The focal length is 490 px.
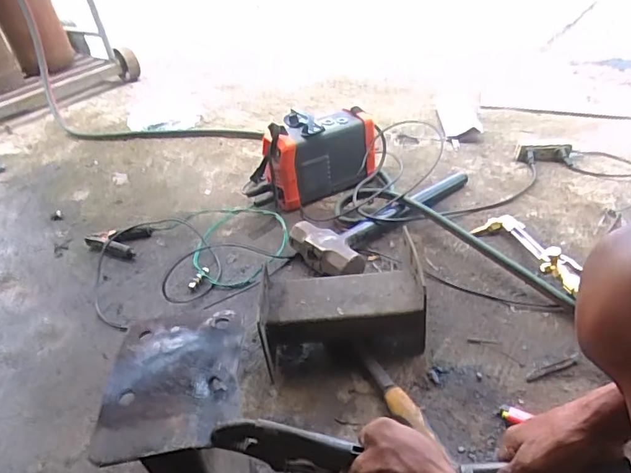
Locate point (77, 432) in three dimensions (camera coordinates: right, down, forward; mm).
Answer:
(-332, 273, 695)

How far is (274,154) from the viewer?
100.9 centimetres

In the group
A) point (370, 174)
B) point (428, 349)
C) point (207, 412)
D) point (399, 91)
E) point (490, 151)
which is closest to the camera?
point (207, 412)

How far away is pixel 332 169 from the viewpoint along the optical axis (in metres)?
1.056

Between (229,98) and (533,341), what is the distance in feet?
4.089

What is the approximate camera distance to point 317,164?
1.039m

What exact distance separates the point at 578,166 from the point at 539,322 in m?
0.545

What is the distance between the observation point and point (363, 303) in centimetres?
70.7

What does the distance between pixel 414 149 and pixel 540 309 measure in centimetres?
61.2

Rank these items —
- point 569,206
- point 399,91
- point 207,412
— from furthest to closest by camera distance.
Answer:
1. point 399,91
2. point 569,206
3. point 207,412

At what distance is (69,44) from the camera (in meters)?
1.781

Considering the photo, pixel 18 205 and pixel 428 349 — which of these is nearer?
pixel 428 349

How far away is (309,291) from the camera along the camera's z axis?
2.410 ft

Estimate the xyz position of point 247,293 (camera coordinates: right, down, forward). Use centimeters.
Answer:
(-12.1, 10.1, 87.8)

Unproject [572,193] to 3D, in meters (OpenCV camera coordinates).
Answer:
(0.532, -0.089, 1.000)

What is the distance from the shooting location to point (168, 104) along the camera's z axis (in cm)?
162.9

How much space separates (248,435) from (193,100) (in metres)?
1.446

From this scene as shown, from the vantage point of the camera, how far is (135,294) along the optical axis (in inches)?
36.00

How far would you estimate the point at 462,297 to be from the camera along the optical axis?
0.815m

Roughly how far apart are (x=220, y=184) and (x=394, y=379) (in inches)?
27.92

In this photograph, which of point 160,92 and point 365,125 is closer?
point 365,125

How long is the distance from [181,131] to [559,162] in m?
0.994

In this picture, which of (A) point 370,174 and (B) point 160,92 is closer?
(A) point 370,174
